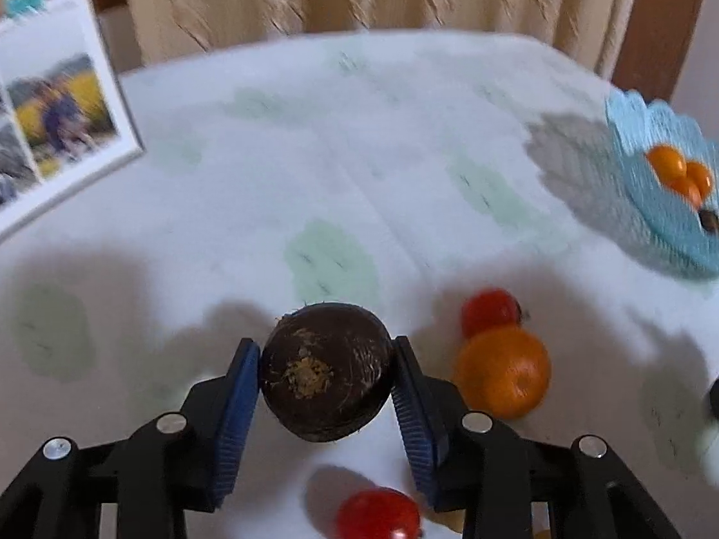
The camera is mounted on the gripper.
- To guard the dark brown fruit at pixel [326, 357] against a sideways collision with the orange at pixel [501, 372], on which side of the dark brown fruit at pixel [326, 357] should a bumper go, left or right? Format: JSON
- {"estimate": "right"}
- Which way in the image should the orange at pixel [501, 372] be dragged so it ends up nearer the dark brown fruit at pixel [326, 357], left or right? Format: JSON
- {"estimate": "left"}
